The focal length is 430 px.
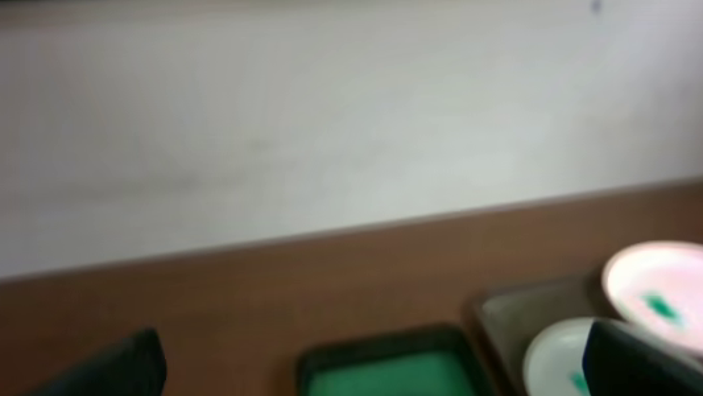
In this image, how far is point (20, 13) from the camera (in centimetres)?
53.7

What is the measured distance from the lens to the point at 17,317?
1.995 feet

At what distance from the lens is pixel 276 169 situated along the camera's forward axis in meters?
0.68

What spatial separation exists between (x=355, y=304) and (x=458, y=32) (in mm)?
415

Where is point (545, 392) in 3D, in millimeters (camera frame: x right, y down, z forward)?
(199, 199, 424)

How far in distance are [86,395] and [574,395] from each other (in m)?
0.47

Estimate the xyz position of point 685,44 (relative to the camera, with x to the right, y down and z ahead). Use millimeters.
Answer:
(545, -251, 659)

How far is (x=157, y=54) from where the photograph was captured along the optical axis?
579 millimetres

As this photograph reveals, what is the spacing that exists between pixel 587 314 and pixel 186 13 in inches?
24.98

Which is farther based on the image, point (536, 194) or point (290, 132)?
point (536, 194)

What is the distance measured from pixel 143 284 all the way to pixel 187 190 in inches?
5.97

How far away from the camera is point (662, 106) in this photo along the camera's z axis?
0.71 m

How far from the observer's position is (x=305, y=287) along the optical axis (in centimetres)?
61.2

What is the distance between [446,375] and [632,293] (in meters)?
0.27

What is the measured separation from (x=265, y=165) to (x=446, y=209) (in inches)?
12.58

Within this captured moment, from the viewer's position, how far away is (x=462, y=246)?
0.66m

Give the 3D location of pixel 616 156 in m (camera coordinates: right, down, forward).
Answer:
(0.483, -0.076, 0.747)

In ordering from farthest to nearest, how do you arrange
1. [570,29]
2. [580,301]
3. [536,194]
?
1. [536,194]
2. [570,29]
3. [580,301]

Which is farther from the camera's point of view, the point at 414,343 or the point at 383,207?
the point at 383,207

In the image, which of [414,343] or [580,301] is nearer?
[414,343]

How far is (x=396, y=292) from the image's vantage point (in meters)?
0.58

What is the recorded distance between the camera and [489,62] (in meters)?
0.64

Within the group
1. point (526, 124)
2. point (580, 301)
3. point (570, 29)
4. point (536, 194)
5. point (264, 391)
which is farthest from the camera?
point (536, 194)
